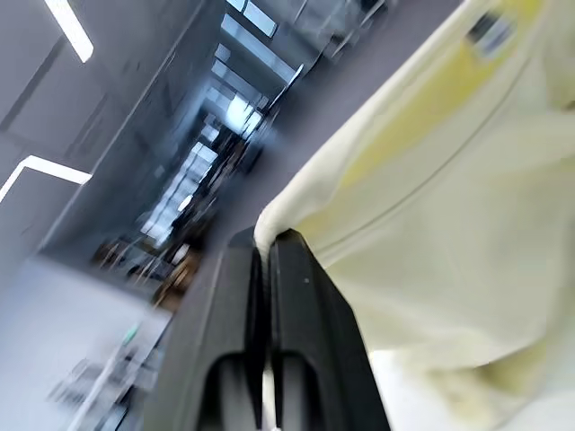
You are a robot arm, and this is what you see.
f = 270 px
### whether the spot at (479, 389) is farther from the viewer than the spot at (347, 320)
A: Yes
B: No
A: Yes

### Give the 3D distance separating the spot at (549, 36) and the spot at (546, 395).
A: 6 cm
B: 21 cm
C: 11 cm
B: 21 cm

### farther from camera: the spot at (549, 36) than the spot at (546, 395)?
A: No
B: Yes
A: No

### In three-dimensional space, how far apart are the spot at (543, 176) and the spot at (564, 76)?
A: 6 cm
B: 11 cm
A: 6 cm

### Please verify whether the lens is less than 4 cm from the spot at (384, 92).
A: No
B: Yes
A: No

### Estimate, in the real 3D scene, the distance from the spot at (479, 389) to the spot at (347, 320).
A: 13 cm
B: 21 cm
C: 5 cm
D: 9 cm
B: 21 cm

